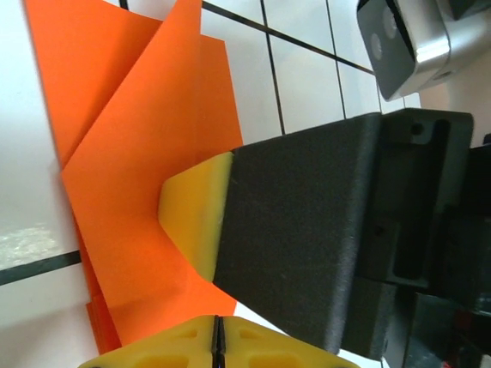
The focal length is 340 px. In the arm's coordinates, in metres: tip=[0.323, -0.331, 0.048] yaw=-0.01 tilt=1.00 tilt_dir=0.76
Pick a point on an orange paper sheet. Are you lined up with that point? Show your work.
Orange paper sheet: at (139, 92)
Where the gripper would land if it went straight down: (141, 317)
Error right in the image ≈ -0.008 m
Error up in the image ≈ 0.081 m
Image right, in the arm's axes = (cos(yaw), sin(yaw)) = (cos(-0.01), sin(-0.01)) = (1.000, -0.010)
Image up, in the arm's axes = (-sin(yaw), cos(yaw)) = (0.010, 1.000)
Move = error right × image right + error up × image up = -0.008 × (1.000, -0.010) + 0.081 × (0.010, 1.000) = (-0.007, 0.081) m
Target = tip + move = (0.323, -0.331) + (-0.007, 0.081) = (0.316, -0.250) m
Distance to move = √((-0.007)² + 0.081²) = 0.081 m
Lined up (within 0.02 m)? 0.081 ≥ 0.02, so no
